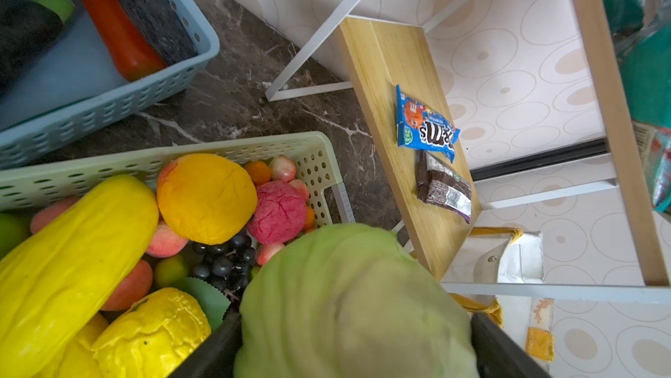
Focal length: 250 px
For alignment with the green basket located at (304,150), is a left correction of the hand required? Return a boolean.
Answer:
true
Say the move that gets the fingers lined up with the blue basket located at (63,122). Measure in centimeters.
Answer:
19.4 cm left and 4.8 cm up
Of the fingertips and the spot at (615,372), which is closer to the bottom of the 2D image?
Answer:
the spot at (615,372)
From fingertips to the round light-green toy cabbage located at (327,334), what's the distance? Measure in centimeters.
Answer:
2.8 cm
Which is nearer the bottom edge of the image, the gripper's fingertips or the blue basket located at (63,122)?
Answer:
the gripper's fingertips
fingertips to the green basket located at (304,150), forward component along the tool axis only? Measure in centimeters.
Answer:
25.7 cm
